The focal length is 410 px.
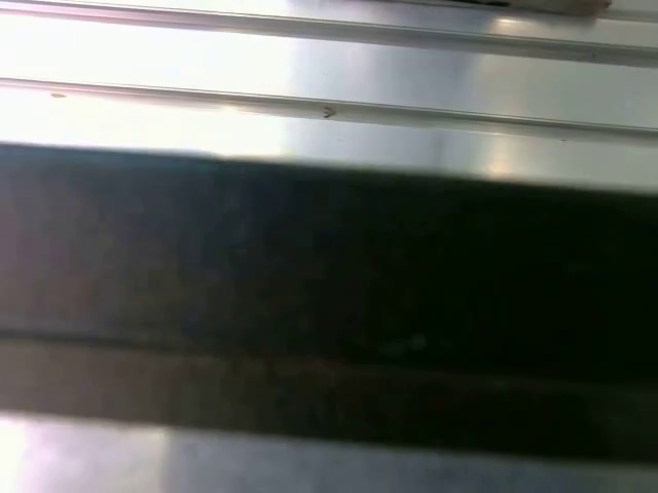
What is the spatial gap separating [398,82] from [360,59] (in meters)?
0.022

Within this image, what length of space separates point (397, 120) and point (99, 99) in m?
0.146

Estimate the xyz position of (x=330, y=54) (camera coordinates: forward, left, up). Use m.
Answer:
(0.197, -0.002, 0.095)

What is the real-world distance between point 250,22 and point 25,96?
0.116 meters

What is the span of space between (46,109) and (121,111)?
0.037 metres

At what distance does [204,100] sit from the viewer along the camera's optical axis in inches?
7.77

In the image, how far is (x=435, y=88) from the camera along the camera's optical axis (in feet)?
0.641

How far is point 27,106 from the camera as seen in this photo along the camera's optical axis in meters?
0.197

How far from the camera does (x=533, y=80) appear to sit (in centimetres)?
19.5

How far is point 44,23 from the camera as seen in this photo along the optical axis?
0.647ft

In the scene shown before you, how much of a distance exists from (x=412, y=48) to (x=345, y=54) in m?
0.033

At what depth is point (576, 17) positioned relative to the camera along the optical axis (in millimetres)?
196

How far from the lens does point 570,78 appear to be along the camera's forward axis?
0.194 meters

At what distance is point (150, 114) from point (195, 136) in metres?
0.025

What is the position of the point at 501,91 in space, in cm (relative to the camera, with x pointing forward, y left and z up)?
(19.5, -8.4, 7.7)

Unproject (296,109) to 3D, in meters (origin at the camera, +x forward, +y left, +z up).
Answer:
(0.199, 0.015, 0.069)

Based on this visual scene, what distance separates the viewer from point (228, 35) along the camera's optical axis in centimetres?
19.8

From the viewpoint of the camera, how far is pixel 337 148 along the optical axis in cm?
19.6
